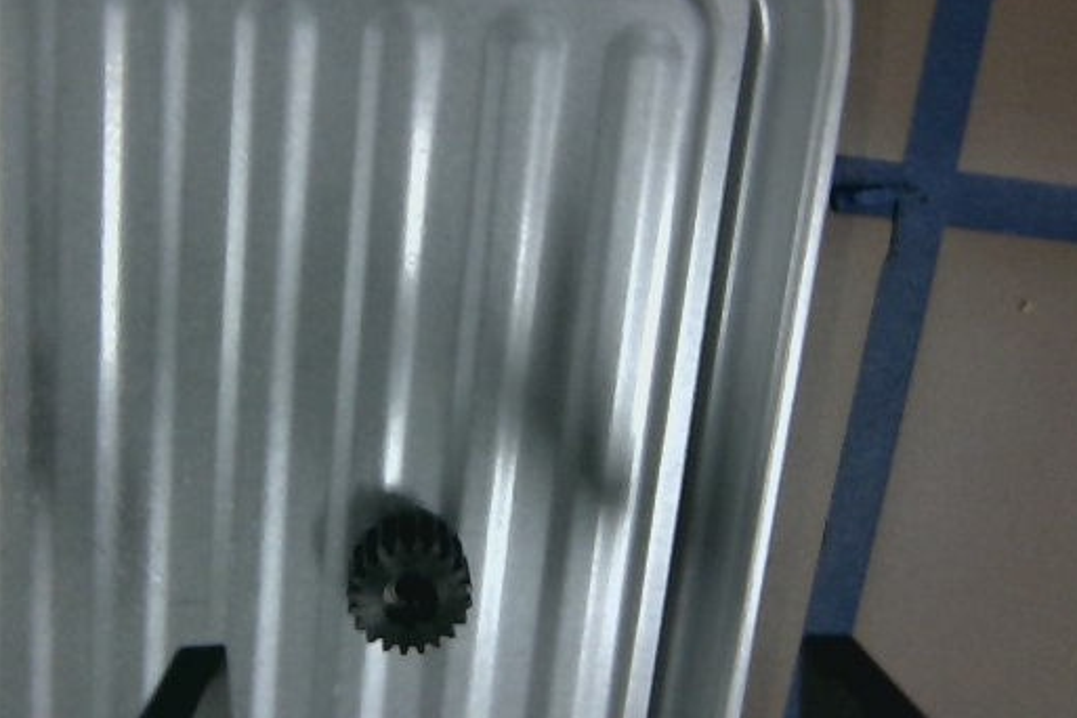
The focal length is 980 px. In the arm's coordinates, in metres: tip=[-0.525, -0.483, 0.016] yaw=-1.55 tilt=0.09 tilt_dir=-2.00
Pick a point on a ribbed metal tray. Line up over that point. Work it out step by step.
Ribbed metal tray: at (244, 179)
Spot straight below the gripper: (493, 613)
Gap right in the image ≈ -0.040 m
Gap up in the image ≈ 0.080 m
Image right, in the arm's axes = (cos(yaw), sin(yaw)) = (cos(-1.55), sin(-1.55)) = (0.021, -1.000)
Image up, in the arm's axes = (-sin(yaw), cos(yaw)) = (1.000, 0.021)
Move = gap right × image right + gap up × image up = -0.040 × (0.021, -1.000) + 0.080 × (1.000, 0.021) = (0.079, 0.042) m
New position = tip + move = (-0.525, -0.483) + (0.079, 0.042) = (-0.446, -0.441) m
Length of the move = √(0.079² + 0.042²) = 0.089 m
Lined up before the move (within 0.02 m)? 0.089 ≥ 0.02, so no
